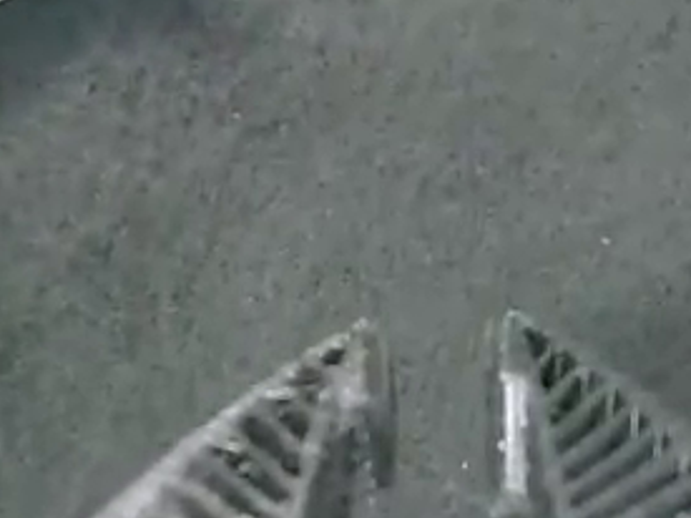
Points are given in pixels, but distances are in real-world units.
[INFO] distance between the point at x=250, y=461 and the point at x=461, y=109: 91 mm.
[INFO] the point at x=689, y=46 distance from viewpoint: 184 mm.
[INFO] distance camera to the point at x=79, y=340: 176 mm.
